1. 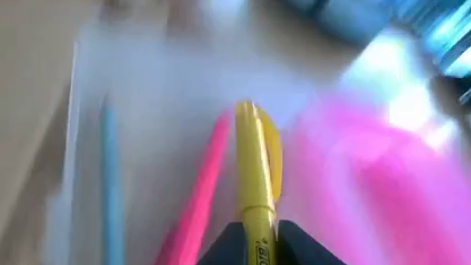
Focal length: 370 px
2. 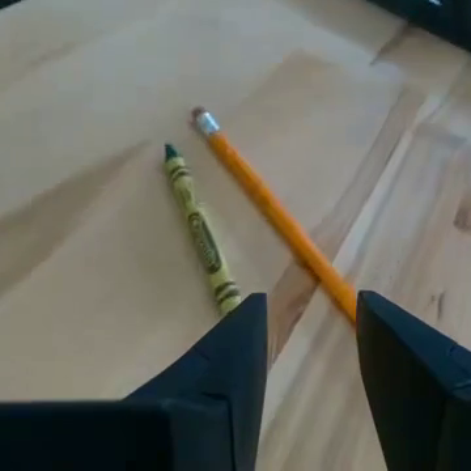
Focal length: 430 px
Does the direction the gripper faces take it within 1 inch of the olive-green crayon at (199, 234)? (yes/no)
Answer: no
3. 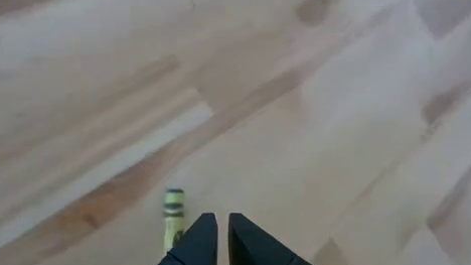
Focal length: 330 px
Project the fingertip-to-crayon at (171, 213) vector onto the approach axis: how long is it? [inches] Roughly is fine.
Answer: 2 inches
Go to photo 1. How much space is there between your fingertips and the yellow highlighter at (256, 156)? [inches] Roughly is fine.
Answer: 1 inch
